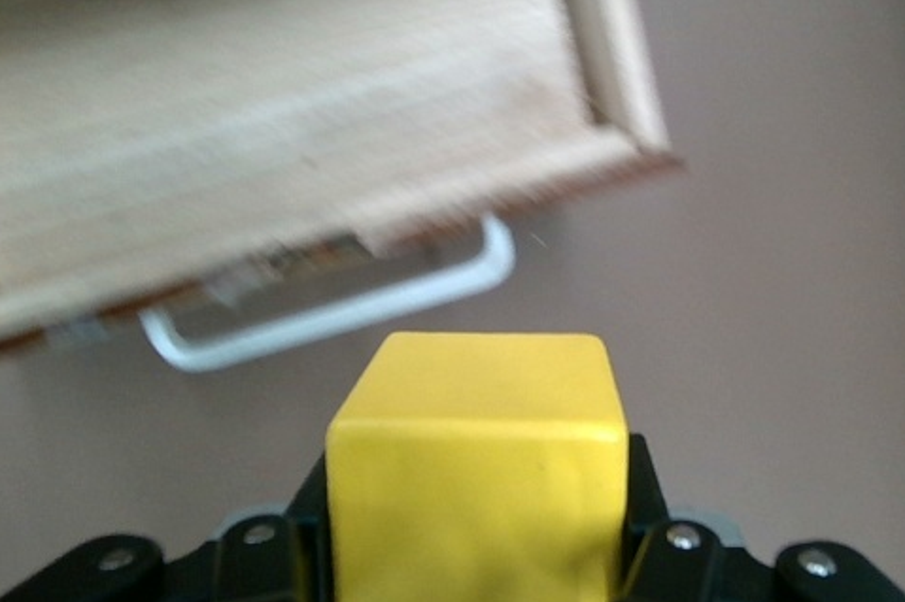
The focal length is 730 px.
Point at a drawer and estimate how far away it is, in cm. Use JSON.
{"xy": [397, 66], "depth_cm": 36.1}
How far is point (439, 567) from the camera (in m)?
0.126
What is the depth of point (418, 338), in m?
0.168
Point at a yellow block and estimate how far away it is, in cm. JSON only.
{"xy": [477, 448], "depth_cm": 12.4}
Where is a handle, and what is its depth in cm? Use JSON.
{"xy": [460, 280], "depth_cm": 50.6}
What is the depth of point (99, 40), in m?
0.335
